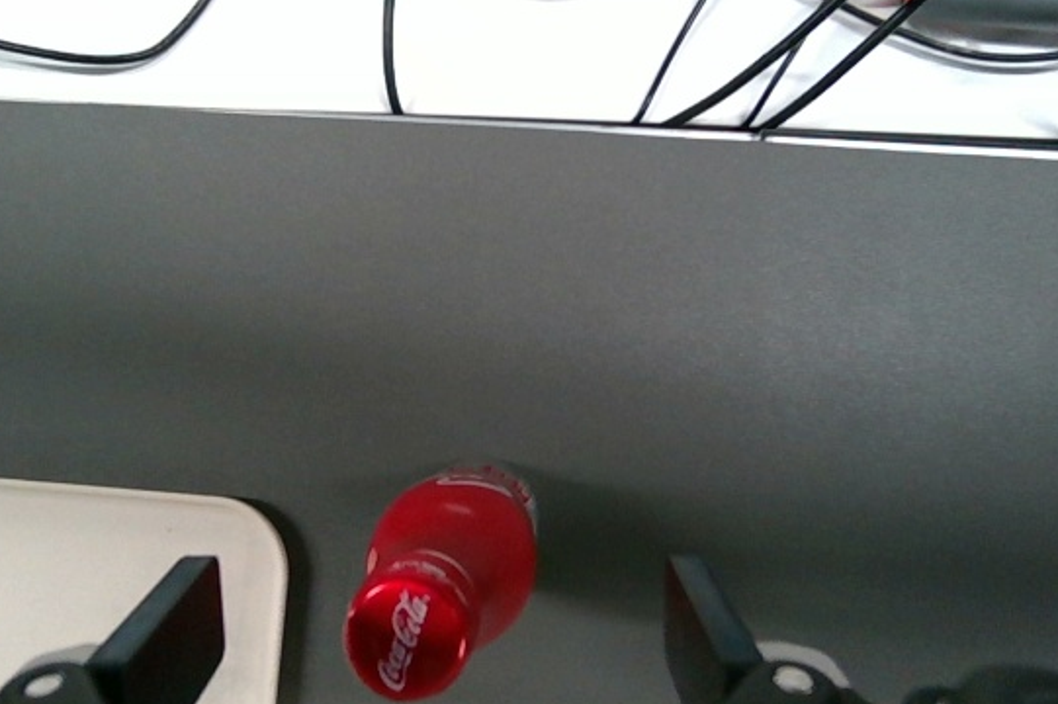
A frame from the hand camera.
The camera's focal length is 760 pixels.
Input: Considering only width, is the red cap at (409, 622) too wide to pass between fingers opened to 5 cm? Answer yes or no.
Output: No
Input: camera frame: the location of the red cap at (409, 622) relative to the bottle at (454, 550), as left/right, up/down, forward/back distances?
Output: Left: 1 cm, down: 1 cm and back: 3 cm
